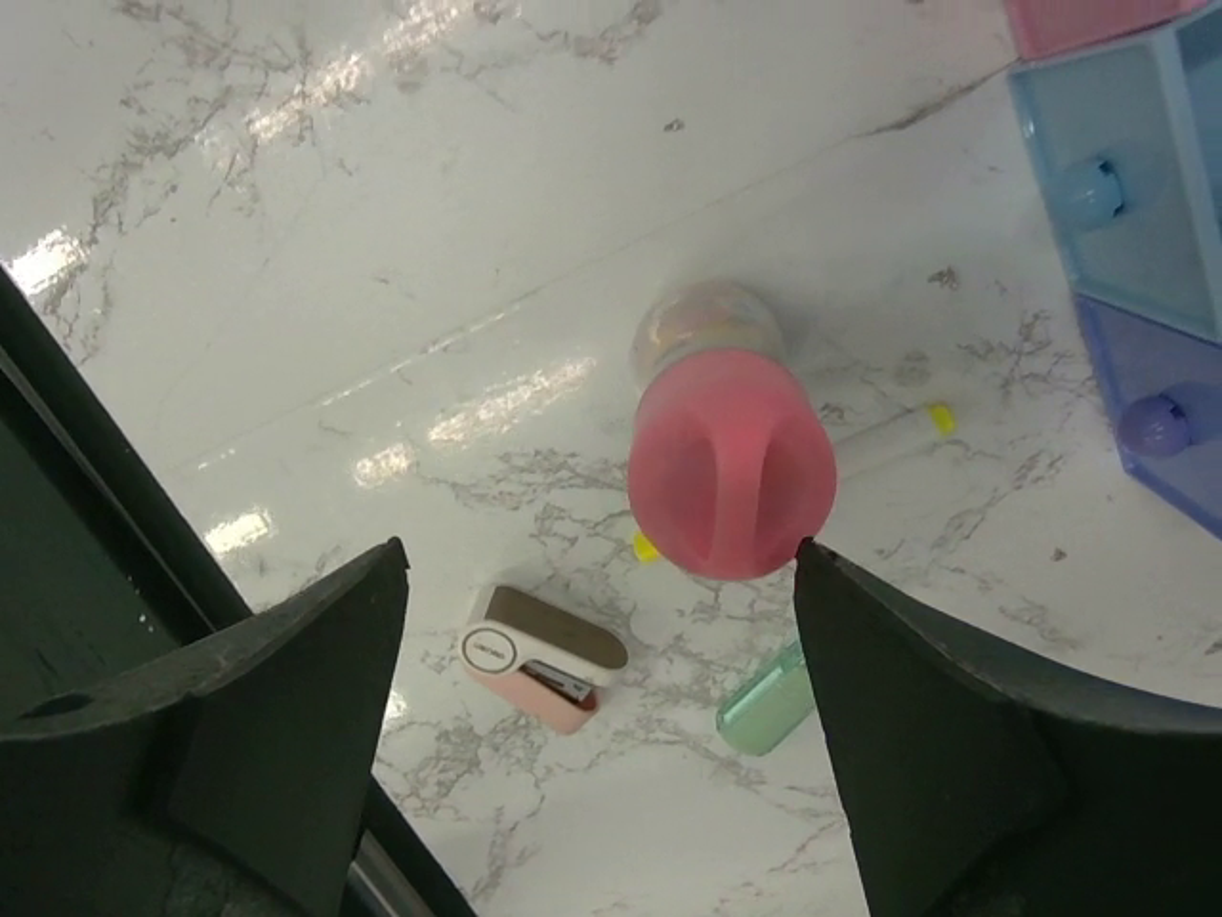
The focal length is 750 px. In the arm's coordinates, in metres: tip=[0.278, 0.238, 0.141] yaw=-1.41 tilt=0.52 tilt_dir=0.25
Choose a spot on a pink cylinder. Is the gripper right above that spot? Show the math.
Pink cylinder: at (730, 476)
Spot straight below the gripper: (619, 396)
Gap right in the picture ≈ 0.025 m
Gap up in the picture ≈ 0.021 m (as if seen from straight overhead; perspective puts the point's pixel below the landing spot)
Picture right, in the arm's axes = (cos(yaw), sin(yaw)) = (cos(-1.41), sin(-1.41)) = (0.160, -0.987)
Picture up, in the arm's axes = (-sin(yaw), cos(yaw)) = (0.987, 0.160)
Move = gap right · picture right + gap up · picture up = 0.025 · (0.160, -0.987) + 0.021 · (0.987, 0.160) = (0.025, -0.021) m
New position = tip + move = (0.278, 0.238) + (0.025, -0.021) = (0.303, 0.217) m
Distance to move = √(0.025² + (-0.021)²) = 0.033 m
Lined up (within 0.02 m)? 0.033 ≥ 0.02, so no
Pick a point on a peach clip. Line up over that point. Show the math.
Peach clip: at (539, 660)
Spot straight below the gripper: (619, 396)
Gap right in the picture ≈ -0.030 m
Gap up in the picture ≈ -0.100 m
Picture right, in the arm's axes = (cos(yaw), sin(yaw)) = (cos(-1.41), sin(-1.41)) = (0.160, -0.987)
Picture up, in the arm's axes = (-sin(yaw), cos(yaw)) = (0.987, 0.160)
Move = gap right · picture right + gap up · picture up = -0.030 · (0.160, -0.987) + (-0.100) · (0.987, 0.160) = (-0.104, 0.014) m
New position = tip + move = (0.278, 0.238) + (-0.104, 0.014) = (0.174, 0.252) m
Distance to move = √((-0.104)² + 0.014²) = 0.105 m
Lined up before moving (within 0.02 m)? 0.105 ≥ 0.02, so no
